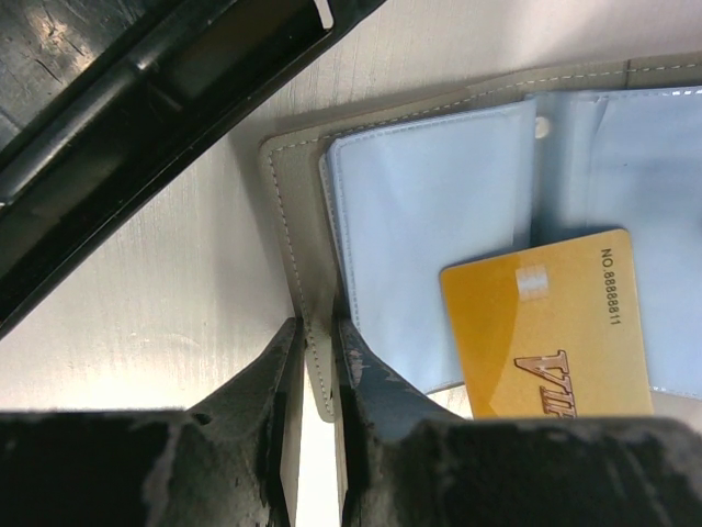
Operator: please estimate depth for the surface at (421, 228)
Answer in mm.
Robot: 136
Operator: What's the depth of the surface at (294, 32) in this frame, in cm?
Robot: 8.3
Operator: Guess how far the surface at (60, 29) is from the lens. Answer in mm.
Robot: 98
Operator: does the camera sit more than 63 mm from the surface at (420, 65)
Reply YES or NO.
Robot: YES
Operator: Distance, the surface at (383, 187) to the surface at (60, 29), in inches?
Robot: 3.3
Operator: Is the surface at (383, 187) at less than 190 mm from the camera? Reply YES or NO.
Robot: YES
